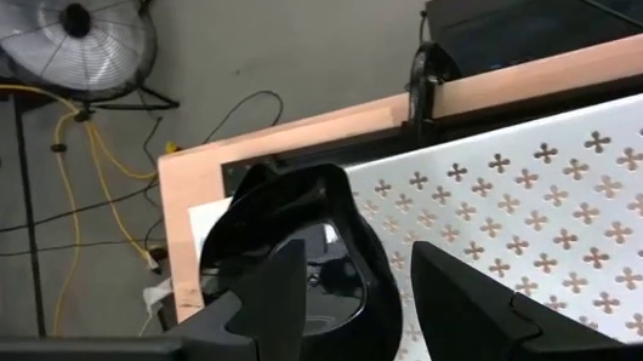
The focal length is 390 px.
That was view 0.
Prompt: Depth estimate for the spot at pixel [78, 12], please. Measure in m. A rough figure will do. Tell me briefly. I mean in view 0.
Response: The spot at pixel [78, 12] sits 1.4 m from the camera.

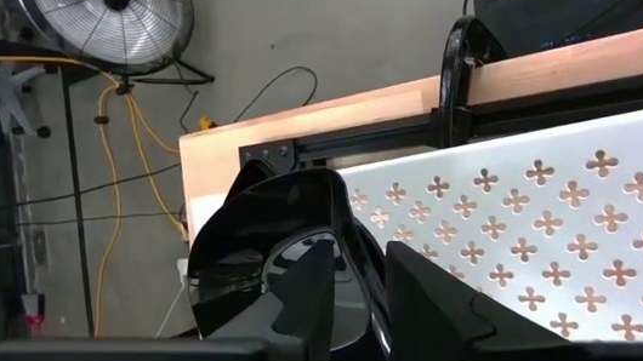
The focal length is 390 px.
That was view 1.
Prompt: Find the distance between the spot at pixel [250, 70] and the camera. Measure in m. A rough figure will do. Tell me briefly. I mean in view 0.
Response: The spot at pixel [250, 70] has a depth from the camera of 1.4 m.

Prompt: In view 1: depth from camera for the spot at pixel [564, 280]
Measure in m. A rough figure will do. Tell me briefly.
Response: Along the camera's viewing axis, the spot at pixel [564, 280] is 0.1 m out.

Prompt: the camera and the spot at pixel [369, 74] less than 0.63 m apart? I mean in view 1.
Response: no

